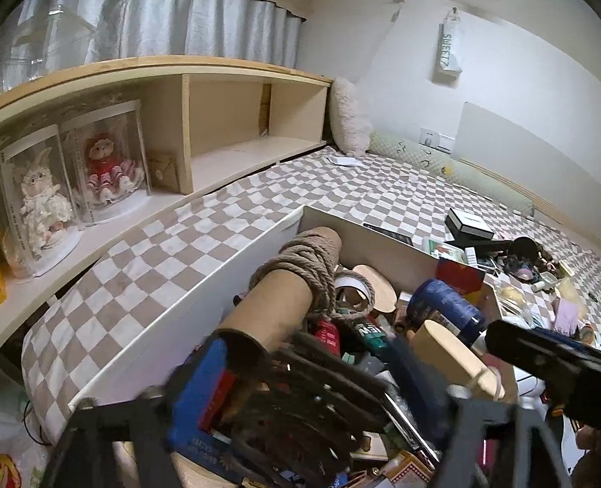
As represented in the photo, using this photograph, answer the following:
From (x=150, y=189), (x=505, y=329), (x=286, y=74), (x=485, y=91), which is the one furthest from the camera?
(x=485, y=91)

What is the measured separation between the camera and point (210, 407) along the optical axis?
0.451ft

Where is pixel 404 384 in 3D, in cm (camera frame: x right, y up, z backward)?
(3.6, -4.7, -7.4)

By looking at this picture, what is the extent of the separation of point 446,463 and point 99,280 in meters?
0.407

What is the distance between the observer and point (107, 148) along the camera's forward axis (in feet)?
1.287

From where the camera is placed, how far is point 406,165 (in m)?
1.049

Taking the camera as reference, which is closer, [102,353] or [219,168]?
[102,353]

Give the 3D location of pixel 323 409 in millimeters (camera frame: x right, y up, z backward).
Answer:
(9, -64, -87)

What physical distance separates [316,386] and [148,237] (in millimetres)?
400

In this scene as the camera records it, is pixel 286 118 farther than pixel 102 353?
Yes

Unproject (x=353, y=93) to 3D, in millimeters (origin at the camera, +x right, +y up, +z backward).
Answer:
(209, 611, -908)

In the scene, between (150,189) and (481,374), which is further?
(150,189)

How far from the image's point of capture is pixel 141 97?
381mm

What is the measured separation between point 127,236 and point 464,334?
1.575 feet

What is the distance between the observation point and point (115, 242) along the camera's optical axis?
0.353 meters

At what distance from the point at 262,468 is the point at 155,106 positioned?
54.9 centimetres

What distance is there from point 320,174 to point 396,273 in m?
0.523

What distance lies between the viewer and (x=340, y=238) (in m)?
0.310

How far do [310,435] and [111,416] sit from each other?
0.241ft

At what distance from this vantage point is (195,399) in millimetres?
68

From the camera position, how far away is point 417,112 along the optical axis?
1.065 meters

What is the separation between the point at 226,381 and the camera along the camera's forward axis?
15.0cm

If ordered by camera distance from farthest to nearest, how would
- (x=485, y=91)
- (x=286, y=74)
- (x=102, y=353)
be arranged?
(x=485, y=91) > (x=286, y=74) > (x=102, y=353)
